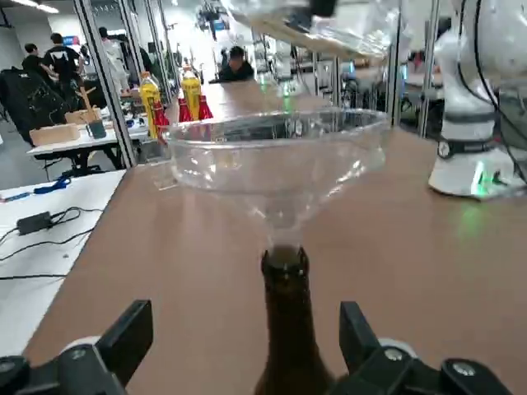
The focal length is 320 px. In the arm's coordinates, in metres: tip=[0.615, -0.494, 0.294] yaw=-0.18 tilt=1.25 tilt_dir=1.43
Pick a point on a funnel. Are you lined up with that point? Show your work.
Funnel: pixel (277, 161)
Going straight down, the gripper lands: below the picture
Error right in the picture ≈ 0.022 m
Error up in the picture ≈ 0.018 m
Picture right, in the arm's axes = (cos(yaw), sin(yaw)) = (cos(-0.18), sin(-0.18)) = (0.984, -0.179)
Picture up, in the arm's axes = (-sin(yaw), cos(yaw)) = (0.179, 0.984)
Move = error right * picture right + error up * picture up = 0.022 * (0.984, -0.179) + 0.018 * (0.179, 0.984) = (0.025, 0.014) m
New position = tip + move = (0.615, -0.494) + (0.025, 0.014) = (0.640, -0.480) m
Distance to move = sqrt(0.025^2 + 0.014^2) = 0.029 m
Lined up (within 0.02 m)? 0.029 >= 0.02, so no
